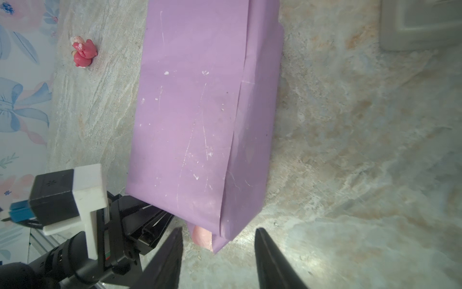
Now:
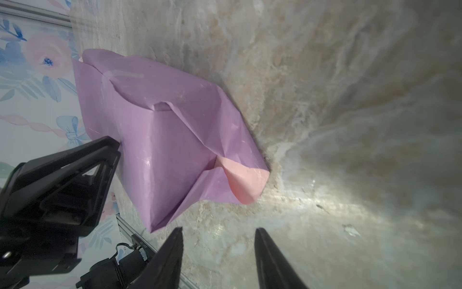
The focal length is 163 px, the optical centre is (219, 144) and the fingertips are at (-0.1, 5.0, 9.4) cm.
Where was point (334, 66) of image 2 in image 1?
[343, 183]
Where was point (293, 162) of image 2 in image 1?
[298, 234]
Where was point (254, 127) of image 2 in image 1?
[272, 196]
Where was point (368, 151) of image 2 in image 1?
[352, 244]
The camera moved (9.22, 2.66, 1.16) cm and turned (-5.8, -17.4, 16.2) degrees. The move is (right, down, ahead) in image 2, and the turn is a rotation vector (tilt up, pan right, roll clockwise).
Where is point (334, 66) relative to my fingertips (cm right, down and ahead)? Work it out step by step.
Match in image 1: (343, 183)
Lens distortion: small
Without the rotation = (343, 183) rotated by (5.8, 17.4, -16.2) degrees = (453, 120)
Parallax in x = 453 - 334 = 119 px
Pixels from centre = 453 - 219 = 234 px
Depth = (focal length * move right - pixels from centre * move ahead) / parallax = (163 * 9.22 - 234 * 1.16) / 119 = (1502.86 - 271.44) / 119 = 1231.42 / 119 = 10.3 cm
Right of the camera: about 7.4 cm
Down from the camera: about -4.7 cm
Offset = (right, down, depth) - fingertips = (7.4, -4.7, 10.3) - (-0.1, 5.0, 9.4) = (7.5, -9.7, 0.9) cm
Between the fingers? no
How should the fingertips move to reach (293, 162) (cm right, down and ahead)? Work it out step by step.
Match in image 1: (298, 234)
Lens distortion: small
Without the rotation = (298, 234) rotated by (5.8, 17.4, -16.2) degrees = (392, 195)
Parallax in x = 392 - 293 = 99 px
Pixels from centre = 392 - 219 = 173 px
Depth = (focal length * move right - pixels from centre * move ahead) / parallax = (163 * 9.22 - 173 * 1.16) / 99 = (1502.86 - 200.68) / 99 = 1302.18 / 99 = 13.2 cm
Right of the camera: about 6.0 cm
Down from the camera: about 1.3 cm
Offset = (right, down, depth) - fingertips = (6.0, 1.3, 13.2) - (-0.1, 5.0, 9.4) = (6.1, -3.7, 3.8) cm
Between the fingers? no
